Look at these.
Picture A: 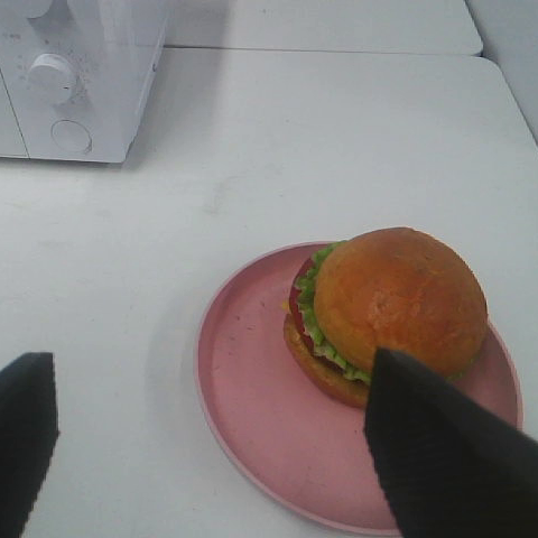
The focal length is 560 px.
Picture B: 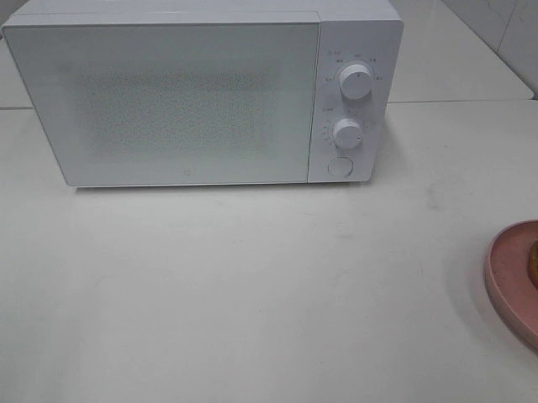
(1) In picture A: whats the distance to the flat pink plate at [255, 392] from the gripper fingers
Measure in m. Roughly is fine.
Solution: 0.27
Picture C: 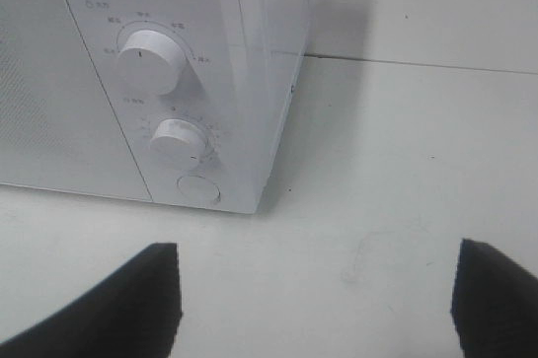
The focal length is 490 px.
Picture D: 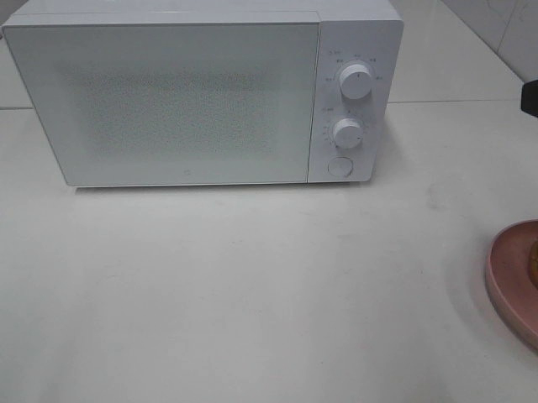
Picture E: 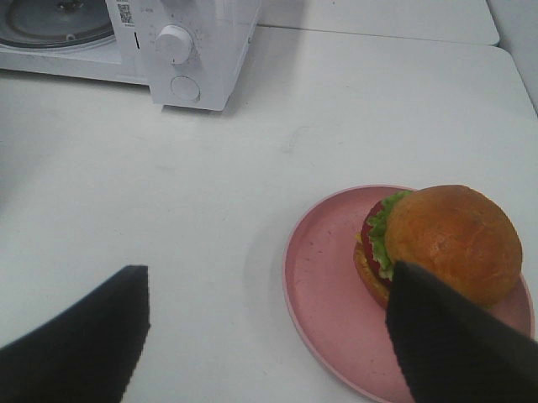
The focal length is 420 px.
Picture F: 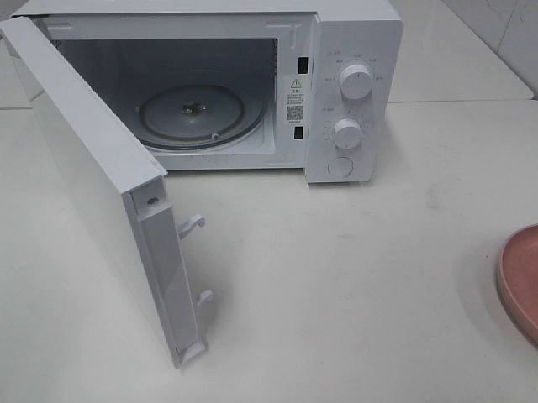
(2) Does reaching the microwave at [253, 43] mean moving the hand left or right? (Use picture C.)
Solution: left
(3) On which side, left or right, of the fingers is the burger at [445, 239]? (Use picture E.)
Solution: right
